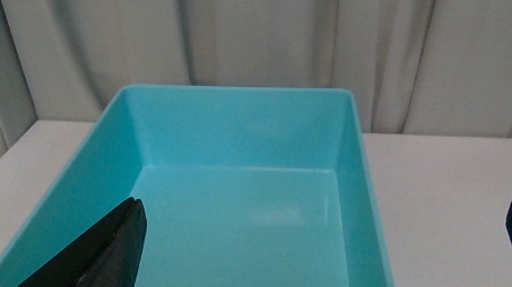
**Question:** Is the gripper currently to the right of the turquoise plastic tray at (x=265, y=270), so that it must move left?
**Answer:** Yes

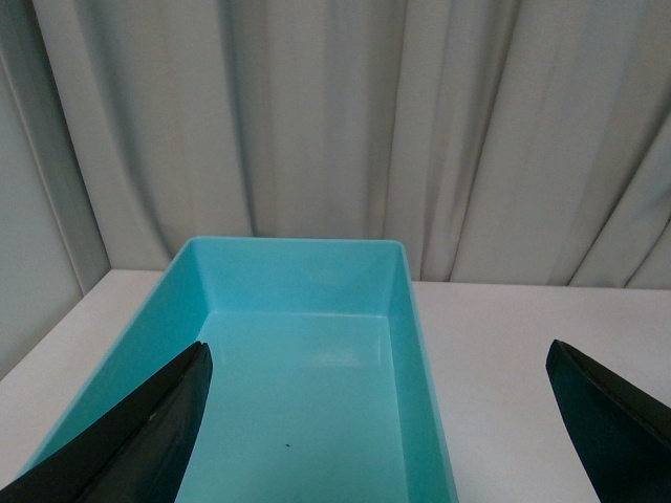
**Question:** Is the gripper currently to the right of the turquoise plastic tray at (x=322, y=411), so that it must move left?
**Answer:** Yes

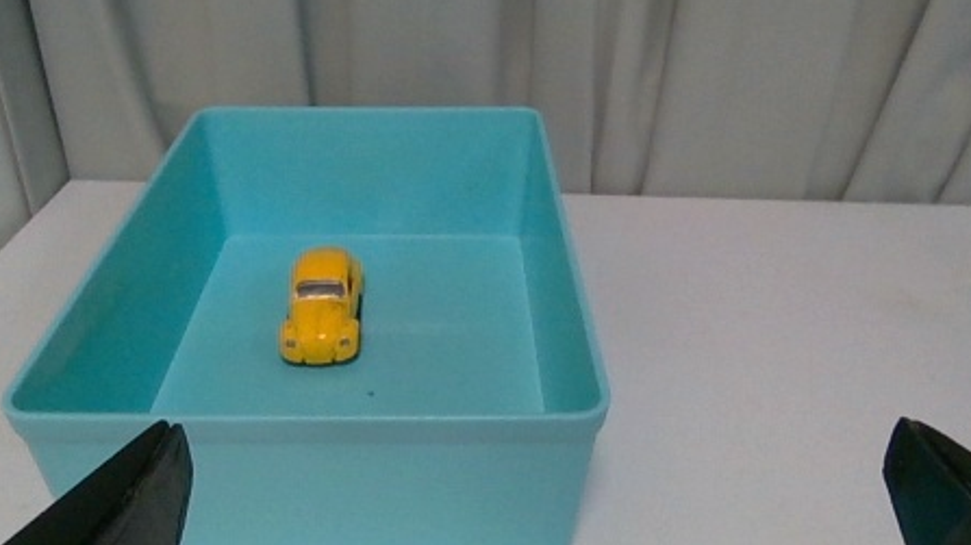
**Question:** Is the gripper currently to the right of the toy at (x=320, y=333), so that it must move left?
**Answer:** Yes

